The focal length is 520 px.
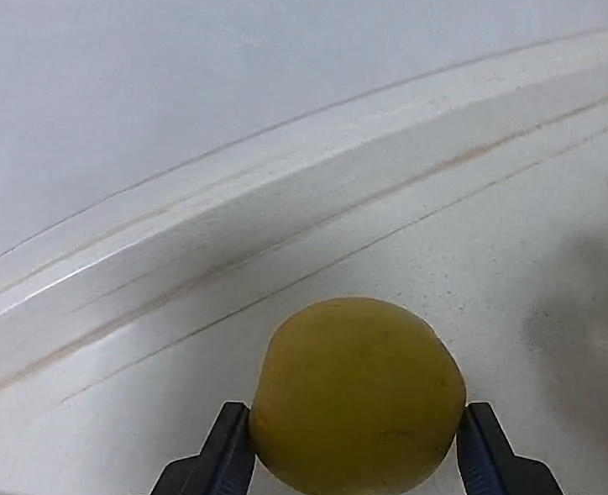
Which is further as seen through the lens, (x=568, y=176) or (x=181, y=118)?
(x=568, y=176)

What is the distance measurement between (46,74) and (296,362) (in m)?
0.153

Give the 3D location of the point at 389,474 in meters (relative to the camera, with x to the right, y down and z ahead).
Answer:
(0.017, 0.048, 0.100)

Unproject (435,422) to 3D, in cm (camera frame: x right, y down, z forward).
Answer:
(2.7, 3.7, 10.1)

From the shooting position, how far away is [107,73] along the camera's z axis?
19.0 centimetres

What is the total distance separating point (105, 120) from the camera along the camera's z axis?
0.203 metres

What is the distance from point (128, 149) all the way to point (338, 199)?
0.121m

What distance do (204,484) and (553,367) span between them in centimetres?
19.1

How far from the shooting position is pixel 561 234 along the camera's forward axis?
0.273 meters

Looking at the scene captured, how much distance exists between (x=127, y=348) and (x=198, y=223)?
73 millimetres

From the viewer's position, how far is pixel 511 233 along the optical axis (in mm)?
276

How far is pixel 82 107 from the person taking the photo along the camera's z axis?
0.635 feet

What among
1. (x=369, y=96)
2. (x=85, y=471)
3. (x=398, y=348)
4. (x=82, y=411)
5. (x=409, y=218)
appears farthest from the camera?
(x=409, y=218)

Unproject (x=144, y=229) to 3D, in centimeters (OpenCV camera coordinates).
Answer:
(-7.6, -0.9, 23.7)

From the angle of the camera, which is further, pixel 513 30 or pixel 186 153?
pixel 513 30

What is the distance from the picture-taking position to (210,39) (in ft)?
0.673

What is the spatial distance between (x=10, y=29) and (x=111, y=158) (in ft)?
0.249

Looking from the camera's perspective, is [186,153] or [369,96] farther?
[369,96]

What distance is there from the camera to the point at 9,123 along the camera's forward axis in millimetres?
179

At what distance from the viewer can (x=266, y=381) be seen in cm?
10.8

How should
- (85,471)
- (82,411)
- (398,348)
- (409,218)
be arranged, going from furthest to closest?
(409,218), (82,411), (85,471), (398,348)

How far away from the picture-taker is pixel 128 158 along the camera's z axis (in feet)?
0.723

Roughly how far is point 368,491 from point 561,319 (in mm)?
177
